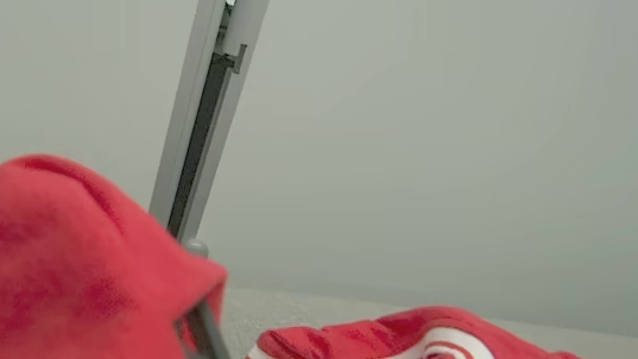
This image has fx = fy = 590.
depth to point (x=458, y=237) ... 0.906 metres
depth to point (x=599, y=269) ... 1.030 metres
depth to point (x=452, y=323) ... 0.309 metres
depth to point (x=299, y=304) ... 0.488 metres
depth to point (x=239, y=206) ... 0.762 metres
